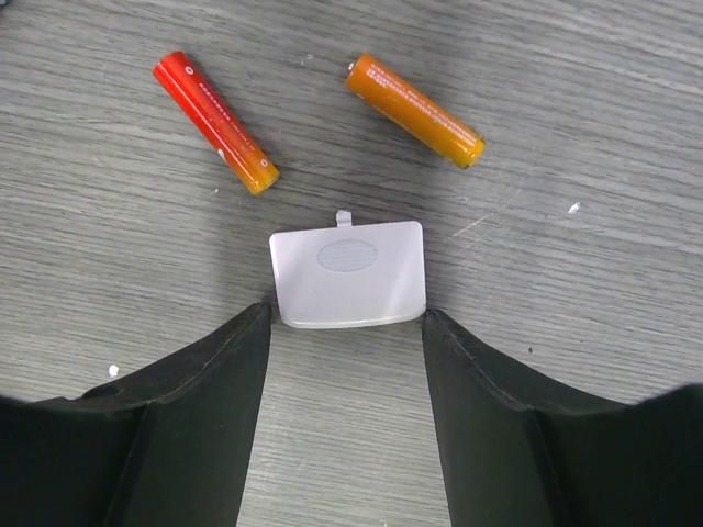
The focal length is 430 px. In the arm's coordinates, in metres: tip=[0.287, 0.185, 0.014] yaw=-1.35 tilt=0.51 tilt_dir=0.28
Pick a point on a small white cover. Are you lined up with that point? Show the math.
Small white cover: pixel (349, 275)
Going straight down, the gripper lands at: (345, 315)
Gap right in the image ~ 0.002 m
Gap up in the image ~ 0.016 m
Image right, in the arm's axes = (cos(yaw), sin(yaw)) = (cos(-1.35), sin(-1.35)) = (0.219, -0.976)
Image up, in the arm's axes = (-sin(yaw), cos(yaw)) = (0.976, 0.219)
Move = gap right * image right + gap up * image up = 0.002 * (0.219, -0.976) + 0.016 * (0.976, 0.219) = (0.016, 0.002) m
Target = tip + move = (0.287, 0.185) + (0.016, 0.002) = (0.303, 0.187) m
Length of the move = sqrt(0.016**2 + 0.002**2) = 0.016 m
Lined up (within 0.02 m)? 0.016 < 0.02, so yes
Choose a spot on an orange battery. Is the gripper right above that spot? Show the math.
Orange battery: pixel (371, 81)
Going straight down, the gripper lands at: (345, 315)
Gap right in the image ~ 0.006 m
Gap up in the image ~ 0.074 m
Image right, in the arm's axes = (cos(yaw), sin(yaw)) = (cos(-1.35), sin(-1.35)) = (0.219, -0.976)
Image up, in the arm's axes = (-sin(yaw), cos(yaw)) = (0.976, 0.219)
Move = gap right * image right + gap up * image up = 0.006 * (0.219, -0.976) + 0.074 * (0.976, 0.219) = (0.074, 0.010) m
Target = tip + move = (0.287, 0.185) + (0.074, 0.010) = (0.361, 0.195) m
Length of the move = sqrt(0.074**2 + 0.010**2) = 0.075 m
Lined up (within 0.02 m)? 0.075 >= 0.02, so no
